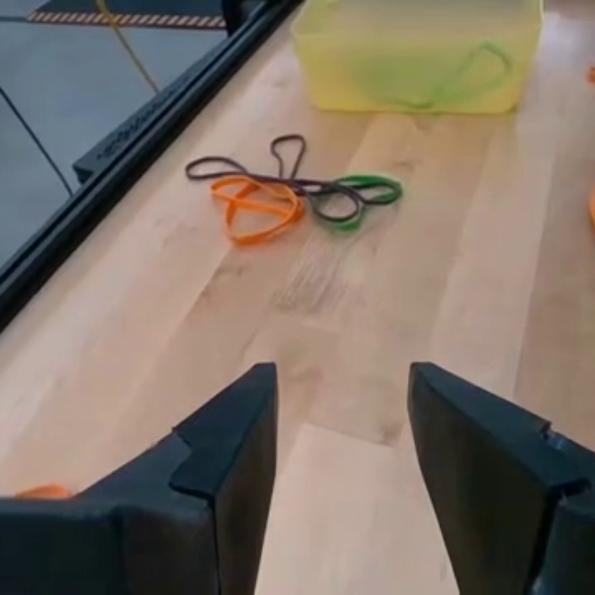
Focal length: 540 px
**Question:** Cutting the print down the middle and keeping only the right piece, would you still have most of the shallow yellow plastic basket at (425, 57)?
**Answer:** yes

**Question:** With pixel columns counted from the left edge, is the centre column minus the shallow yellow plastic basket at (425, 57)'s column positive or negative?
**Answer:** negative

